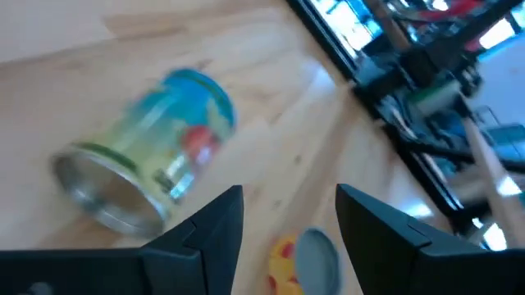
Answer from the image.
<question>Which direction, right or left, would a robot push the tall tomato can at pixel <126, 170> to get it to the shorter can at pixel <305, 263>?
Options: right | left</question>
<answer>right</answer>
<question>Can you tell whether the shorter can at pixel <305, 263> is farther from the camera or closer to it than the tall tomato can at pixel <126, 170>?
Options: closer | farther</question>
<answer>farther</answer>
